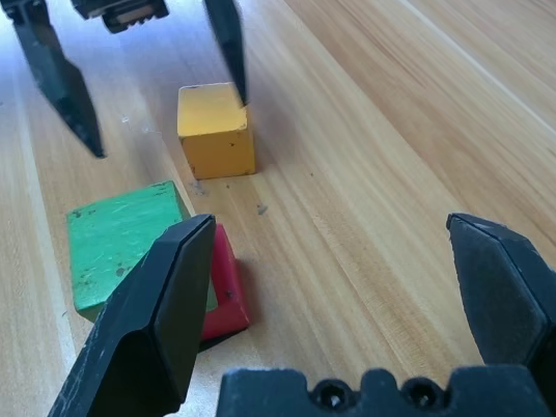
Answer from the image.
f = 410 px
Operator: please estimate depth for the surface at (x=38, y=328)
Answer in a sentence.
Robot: I'd say 21.1 centimeters.
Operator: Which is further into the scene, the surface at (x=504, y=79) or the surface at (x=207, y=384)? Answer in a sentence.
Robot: It's the surface at (x=504, y=79).
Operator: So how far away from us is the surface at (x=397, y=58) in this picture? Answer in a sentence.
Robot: The camera is 30.8 centimeters from the surface at (x=397, y=58).
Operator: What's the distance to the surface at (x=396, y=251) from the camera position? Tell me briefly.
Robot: Around 22.3 centimeters.
